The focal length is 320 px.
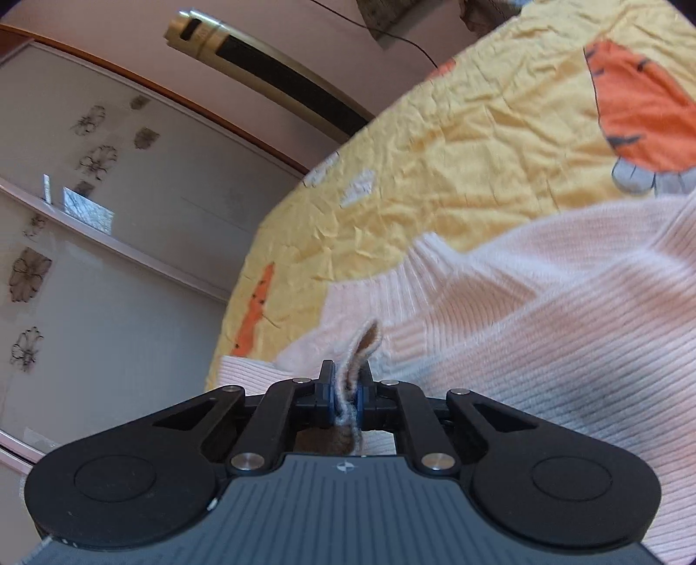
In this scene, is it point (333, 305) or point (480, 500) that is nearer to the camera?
point (480, 500)

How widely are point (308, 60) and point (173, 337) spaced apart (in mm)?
1060

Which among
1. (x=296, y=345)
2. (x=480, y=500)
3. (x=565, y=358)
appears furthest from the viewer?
(x=296, y=345)

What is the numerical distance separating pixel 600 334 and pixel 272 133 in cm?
144.8

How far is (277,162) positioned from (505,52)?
49.20 inches

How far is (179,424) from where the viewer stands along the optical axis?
0.071 m

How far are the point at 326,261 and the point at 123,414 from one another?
0.757 meters

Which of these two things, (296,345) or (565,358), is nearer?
(565,358)

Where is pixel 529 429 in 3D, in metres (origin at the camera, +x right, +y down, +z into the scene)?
(0.046, 0.034, 0.066)

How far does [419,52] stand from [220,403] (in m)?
1.218

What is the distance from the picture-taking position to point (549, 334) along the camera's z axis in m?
0.139

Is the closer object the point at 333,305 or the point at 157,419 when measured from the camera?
the point at 157,419

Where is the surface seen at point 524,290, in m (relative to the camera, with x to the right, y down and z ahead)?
(0.097, -0.001, 0.155)

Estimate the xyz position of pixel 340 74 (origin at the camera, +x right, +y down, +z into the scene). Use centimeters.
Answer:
(-1.0, -80.6, 101.0)

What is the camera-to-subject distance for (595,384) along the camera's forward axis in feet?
0.359

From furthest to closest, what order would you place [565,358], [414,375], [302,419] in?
[414,375] → [565,358] → [302,419]

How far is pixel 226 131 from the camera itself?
1239 millimetres

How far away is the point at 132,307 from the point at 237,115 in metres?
0.925

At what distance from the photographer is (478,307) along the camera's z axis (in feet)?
0.594

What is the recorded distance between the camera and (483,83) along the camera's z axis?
280 mm

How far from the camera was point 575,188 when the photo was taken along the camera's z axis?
0.157 m

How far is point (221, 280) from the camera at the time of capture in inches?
39.68

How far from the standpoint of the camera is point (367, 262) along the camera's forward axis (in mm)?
318
